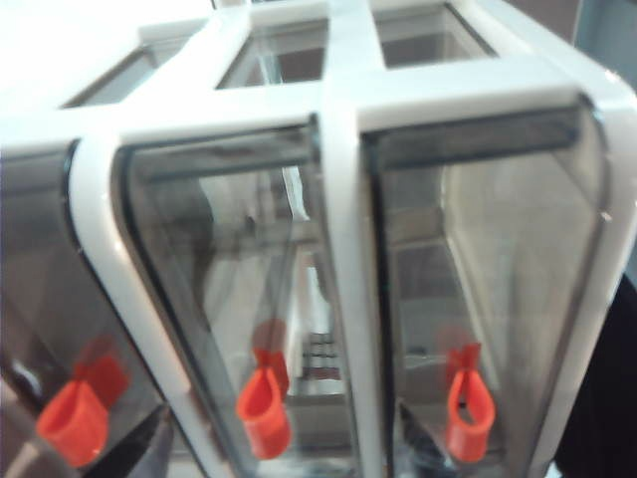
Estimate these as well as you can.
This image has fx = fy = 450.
Check which of point column 304, row 201 and point column 261, row 352 is farther from the camera. point column 261, row 352
What's the camera depth reading for point column 45, row 401? Measure in inches. Roughly is fine. 5 in
Which of these two is further from the camera: point column 225, row 91, point column 483, row 16? point column 483, row 16
What is the distance between the camera and point column 552, row 130? Measure in inches. Roughly is fine. 3 in
